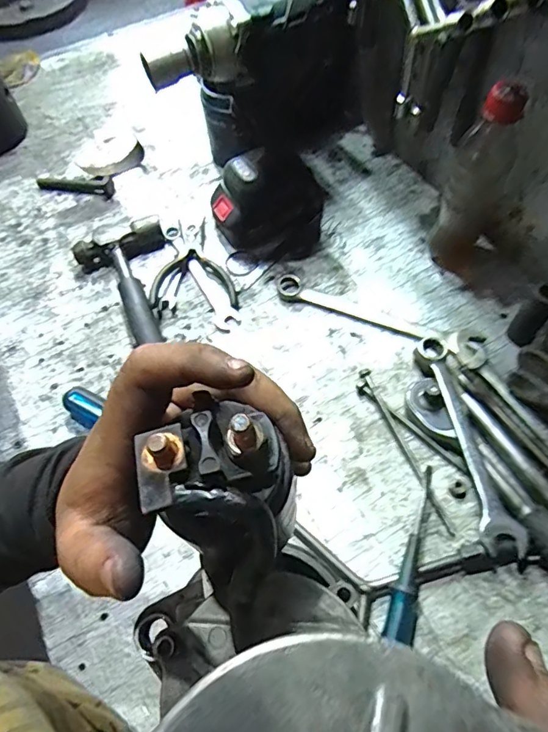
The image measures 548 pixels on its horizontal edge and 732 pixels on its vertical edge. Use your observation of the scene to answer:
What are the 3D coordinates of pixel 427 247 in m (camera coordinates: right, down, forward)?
(0.179, -0.139, 0.561)

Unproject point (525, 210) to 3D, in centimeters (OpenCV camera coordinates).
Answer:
(25.9, -16.0, 49.5)

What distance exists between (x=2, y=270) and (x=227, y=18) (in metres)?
0.39

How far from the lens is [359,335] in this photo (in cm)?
51.2

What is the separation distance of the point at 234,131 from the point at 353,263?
227 mm

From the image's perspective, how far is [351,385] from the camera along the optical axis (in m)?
0.48

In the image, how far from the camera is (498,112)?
40.1 centimetres

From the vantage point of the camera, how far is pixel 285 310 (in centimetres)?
53.3

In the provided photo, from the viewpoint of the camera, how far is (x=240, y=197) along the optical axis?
1.743ft

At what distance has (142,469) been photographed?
0.501 feet

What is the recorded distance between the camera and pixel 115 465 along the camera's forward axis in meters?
0.18

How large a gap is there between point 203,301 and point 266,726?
1.605ft

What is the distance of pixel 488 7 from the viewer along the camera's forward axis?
33.1 cm

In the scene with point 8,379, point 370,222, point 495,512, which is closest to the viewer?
point 495,512

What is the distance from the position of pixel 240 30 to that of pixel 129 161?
0.33 metres

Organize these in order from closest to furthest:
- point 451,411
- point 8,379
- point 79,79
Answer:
1. point 451,411
2. point 8,379
3. point 79,79

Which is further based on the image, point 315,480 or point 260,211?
point 260,211

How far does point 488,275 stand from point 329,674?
53.3 centimetres

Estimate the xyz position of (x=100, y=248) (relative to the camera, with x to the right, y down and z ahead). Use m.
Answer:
(-0.204, -0.137, 0.565)

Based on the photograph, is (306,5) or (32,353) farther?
(32,353)

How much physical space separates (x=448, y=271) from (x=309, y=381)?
21.1 centimetres

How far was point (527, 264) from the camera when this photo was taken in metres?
0.52

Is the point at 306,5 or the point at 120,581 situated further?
the point at 306,5
